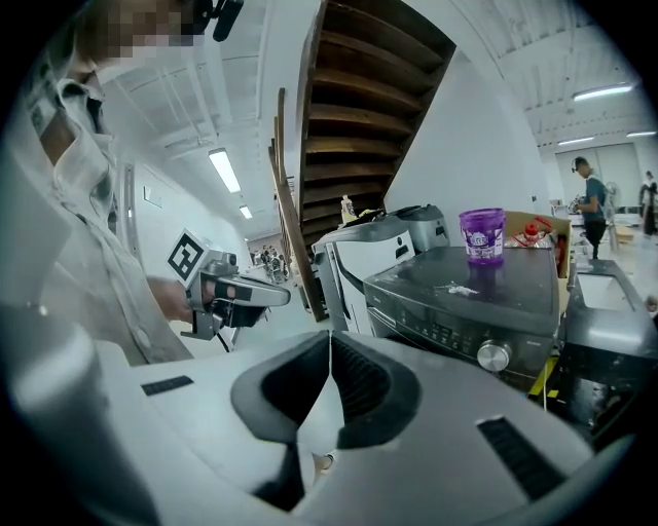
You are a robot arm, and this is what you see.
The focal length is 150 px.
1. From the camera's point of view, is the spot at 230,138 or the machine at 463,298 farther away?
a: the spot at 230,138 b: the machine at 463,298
a: the spot at 230,138
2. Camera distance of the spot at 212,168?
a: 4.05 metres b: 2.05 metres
b: 2.05 metres
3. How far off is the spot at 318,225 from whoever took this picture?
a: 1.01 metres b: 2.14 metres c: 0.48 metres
b: 2.14 metres
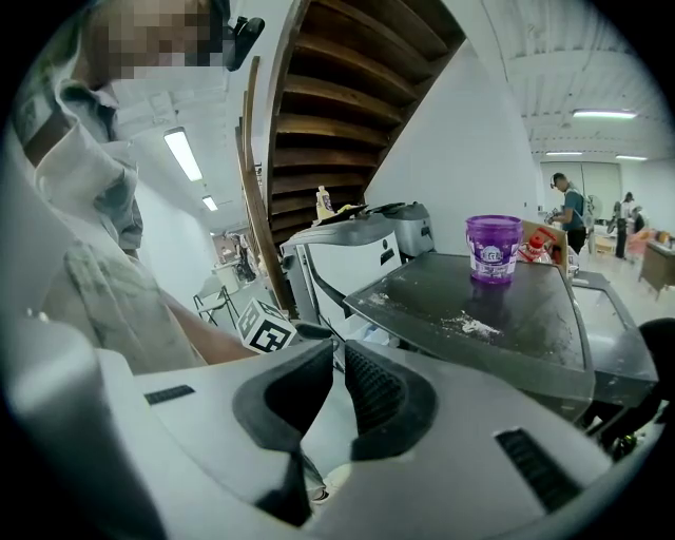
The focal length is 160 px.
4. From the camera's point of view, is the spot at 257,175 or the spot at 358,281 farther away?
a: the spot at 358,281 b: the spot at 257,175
b: the spot at 257,175
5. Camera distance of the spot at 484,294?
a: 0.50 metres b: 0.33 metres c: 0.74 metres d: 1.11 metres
b: 0.33 metres
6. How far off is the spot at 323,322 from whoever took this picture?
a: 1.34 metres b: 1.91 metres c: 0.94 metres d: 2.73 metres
c: 0.94 metres
